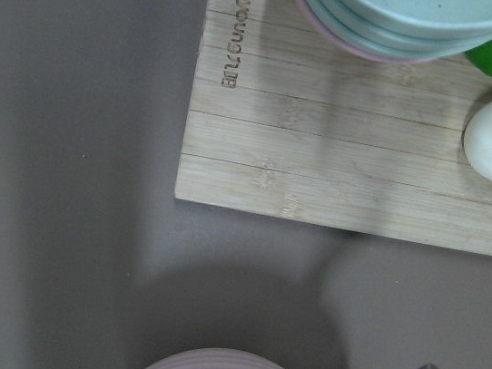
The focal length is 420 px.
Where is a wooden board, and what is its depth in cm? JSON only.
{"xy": [325, 137], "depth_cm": 29.7}
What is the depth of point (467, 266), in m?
0.332
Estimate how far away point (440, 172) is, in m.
0.303
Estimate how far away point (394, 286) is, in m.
0.334
